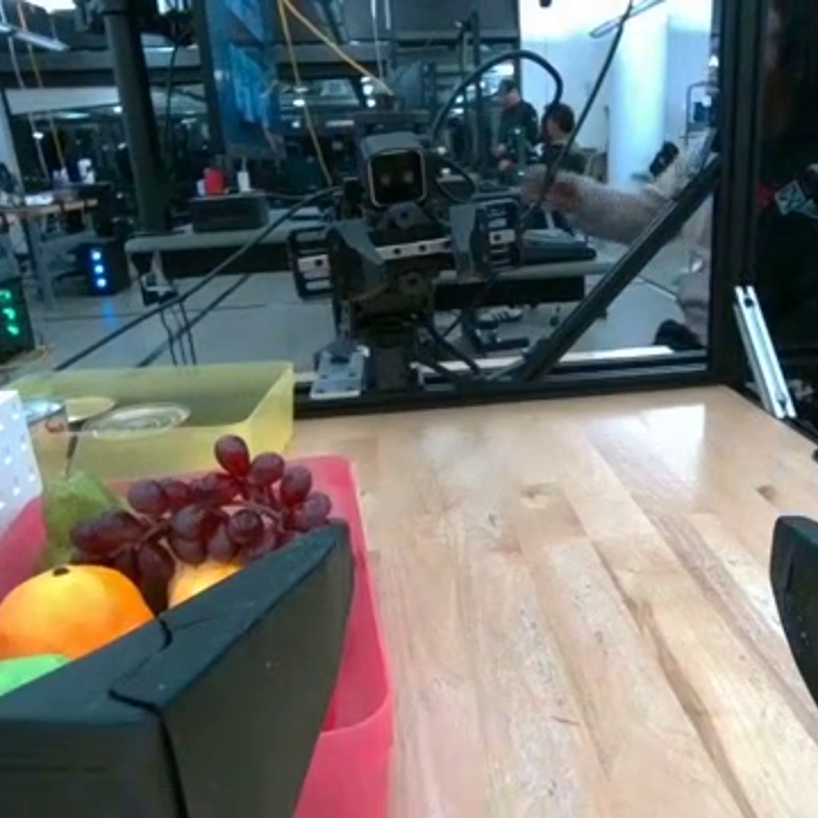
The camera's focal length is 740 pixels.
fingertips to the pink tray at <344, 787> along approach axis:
10.9cm.
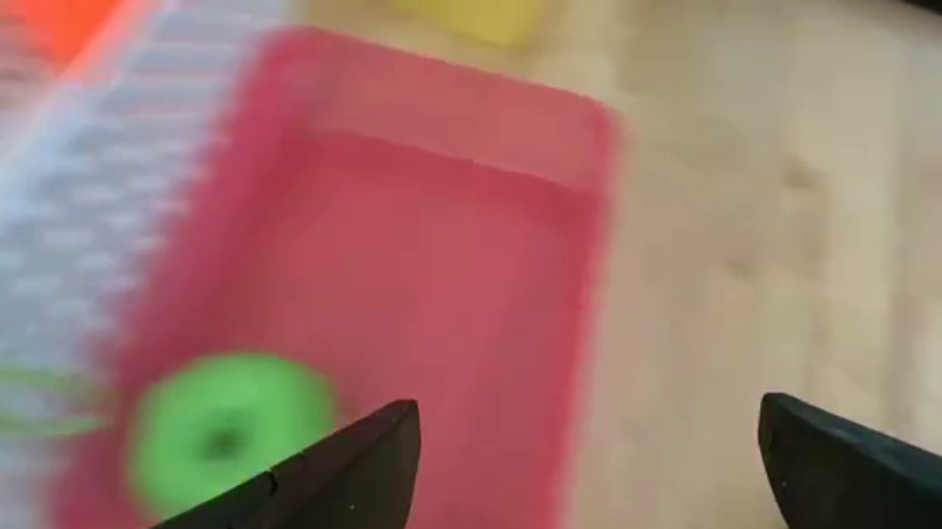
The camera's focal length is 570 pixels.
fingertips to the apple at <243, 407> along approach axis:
9.3cm.
